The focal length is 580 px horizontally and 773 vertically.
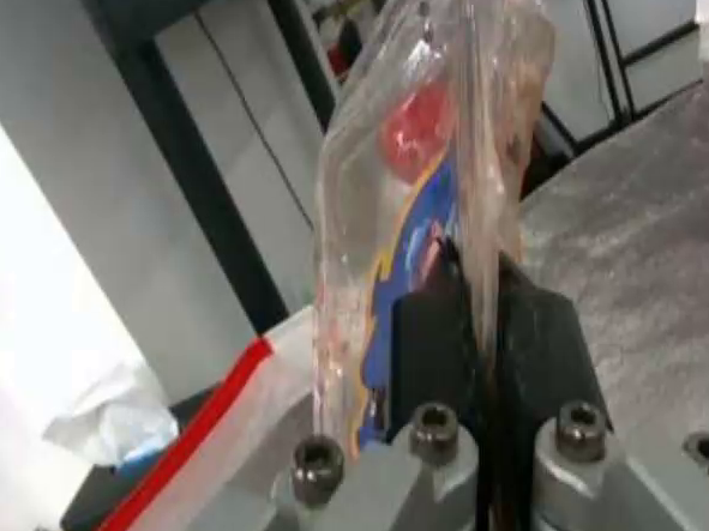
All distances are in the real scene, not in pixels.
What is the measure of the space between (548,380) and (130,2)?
710 millimetres

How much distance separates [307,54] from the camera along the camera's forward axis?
4.049 ft

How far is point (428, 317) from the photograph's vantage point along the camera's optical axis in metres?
0.11

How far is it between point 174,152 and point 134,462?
0.996 feet

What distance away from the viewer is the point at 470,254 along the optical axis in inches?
4.84

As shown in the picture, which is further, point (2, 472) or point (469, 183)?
point (2, 472)

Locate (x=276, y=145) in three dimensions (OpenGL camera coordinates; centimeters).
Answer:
(-14.4, 17.0, -112.7)

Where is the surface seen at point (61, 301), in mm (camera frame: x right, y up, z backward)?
(-375, -36, -793)

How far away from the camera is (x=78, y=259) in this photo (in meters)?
0.76

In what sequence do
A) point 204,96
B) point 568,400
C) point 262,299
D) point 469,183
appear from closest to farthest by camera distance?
point 568,400, point 469,183, point 262,299, point 204,96

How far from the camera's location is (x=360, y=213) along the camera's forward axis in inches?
6.33

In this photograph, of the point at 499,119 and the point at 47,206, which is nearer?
the point at 499,119

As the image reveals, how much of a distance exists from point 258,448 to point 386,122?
12.7 centimetres

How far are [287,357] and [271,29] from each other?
103.7cm

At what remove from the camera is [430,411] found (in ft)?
0.30

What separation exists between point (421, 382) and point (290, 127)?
1118 mm

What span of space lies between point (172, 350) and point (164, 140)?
0.716ft

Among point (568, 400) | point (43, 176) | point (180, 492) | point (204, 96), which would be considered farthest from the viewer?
point (204, 96)

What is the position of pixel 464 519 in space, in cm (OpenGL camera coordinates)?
(1.7, -2.9, -8.7)

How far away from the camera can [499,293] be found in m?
0.12

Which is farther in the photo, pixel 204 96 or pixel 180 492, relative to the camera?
pixel 204 96

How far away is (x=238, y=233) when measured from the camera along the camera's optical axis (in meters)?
0.84

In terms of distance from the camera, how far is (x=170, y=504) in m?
0.22
